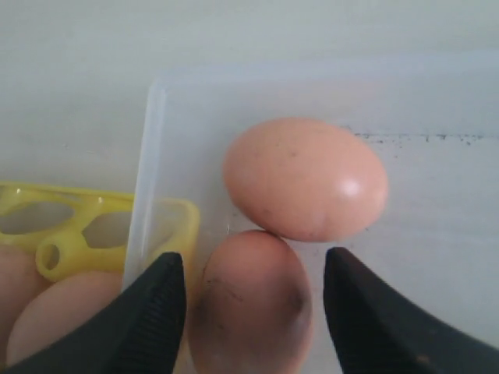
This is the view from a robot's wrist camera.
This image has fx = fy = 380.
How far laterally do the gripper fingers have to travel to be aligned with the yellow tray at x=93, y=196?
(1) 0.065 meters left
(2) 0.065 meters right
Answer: 1
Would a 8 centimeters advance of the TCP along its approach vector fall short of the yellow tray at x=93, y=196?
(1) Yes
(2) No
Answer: 2
